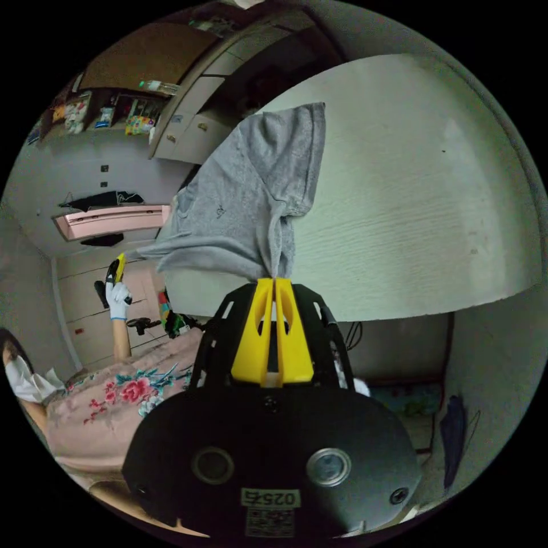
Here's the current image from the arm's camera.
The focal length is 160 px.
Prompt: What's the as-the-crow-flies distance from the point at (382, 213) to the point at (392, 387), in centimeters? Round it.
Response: 140 cm

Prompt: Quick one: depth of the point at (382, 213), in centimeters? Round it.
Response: 16 cm

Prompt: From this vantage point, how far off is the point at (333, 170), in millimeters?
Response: 175 mm

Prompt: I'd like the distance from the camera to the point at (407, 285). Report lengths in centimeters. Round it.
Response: 16 cm

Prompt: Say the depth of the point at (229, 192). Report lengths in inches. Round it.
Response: 11 in

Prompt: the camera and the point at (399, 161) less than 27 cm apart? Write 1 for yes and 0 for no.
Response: 1

